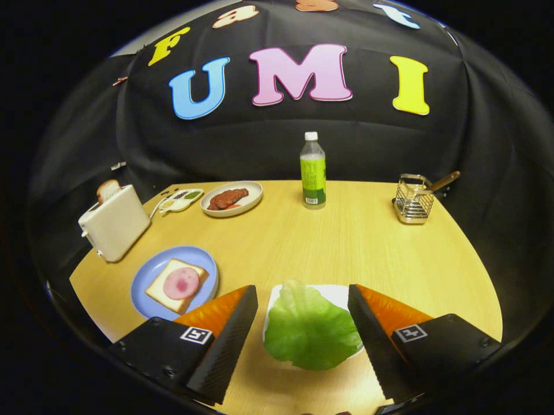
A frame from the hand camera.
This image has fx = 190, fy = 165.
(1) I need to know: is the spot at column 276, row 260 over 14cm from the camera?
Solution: Yes.
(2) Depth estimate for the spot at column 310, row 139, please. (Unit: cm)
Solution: About 40.0cm.
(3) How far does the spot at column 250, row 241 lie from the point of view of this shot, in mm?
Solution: About 398mm.
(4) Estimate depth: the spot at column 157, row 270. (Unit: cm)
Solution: About 32.1cm.
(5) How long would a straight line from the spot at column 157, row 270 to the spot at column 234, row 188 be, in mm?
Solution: About 411mm.
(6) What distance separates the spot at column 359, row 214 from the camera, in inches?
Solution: About 17.1in.
